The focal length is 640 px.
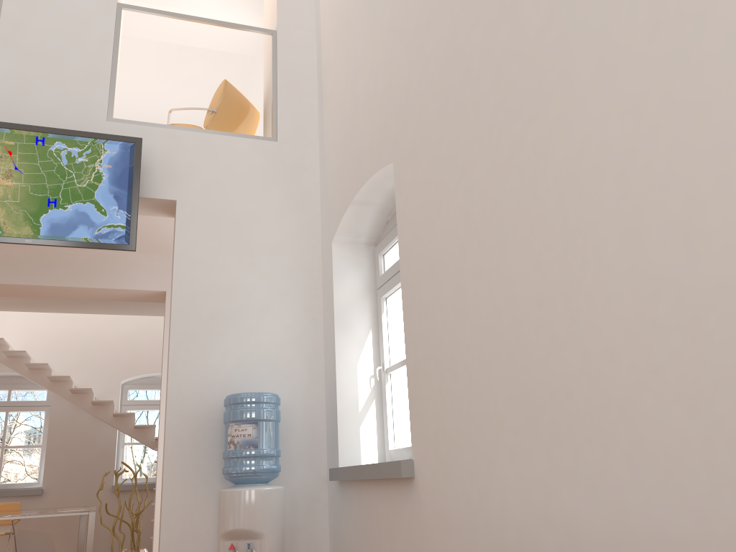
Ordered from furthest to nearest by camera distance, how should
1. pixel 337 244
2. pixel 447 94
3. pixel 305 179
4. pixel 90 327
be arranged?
1. pixel 90 327
2. pixel 305 179
3. pixel 337 244
4. pixel 447 94

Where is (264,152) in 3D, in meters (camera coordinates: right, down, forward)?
(-0.84, -1.01, 5.18)

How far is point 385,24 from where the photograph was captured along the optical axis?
12.7ft

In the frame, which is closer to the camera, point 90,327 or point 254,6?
point 254,6

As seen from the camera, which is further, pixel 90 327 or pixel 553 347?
pixel 90 327

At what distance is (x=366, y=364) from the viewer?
4.57m

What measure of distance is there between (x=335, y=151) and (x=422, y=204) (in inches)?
72.2

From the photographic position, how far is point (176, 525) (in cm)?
415

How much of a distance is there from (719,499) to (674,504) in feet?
0.45

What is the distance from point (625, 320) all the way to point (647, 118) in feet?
1.81

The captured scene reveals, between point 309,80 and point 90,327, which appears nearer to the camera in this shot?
point 309,80

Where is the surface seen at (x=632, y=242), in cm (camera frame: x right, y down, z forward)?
(73, -9, 175)

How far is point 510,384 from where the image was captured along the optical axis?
2307mm

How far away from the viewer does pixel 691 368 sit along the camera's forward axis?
1538mm

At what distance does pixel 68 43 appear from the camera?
4.92 metres

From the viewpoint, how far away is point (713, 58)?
5.01 ft

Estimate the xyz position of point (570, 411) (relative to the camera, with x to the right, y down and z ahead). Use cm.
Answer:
(63, 42, 197)

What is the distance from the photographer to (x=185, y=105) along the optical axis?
16.7 feet

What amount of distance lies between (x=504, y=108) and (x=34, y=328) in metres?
9.73

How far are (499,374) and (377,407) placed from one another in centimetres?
223

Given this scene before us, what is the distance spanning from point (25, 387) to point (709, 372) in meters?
10.7

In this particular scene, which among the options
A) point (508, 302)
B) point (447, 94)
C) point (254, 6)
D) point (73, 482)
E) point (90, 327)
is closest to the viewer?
point (508, 302)

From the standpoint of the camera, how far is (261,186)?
507 centimetres
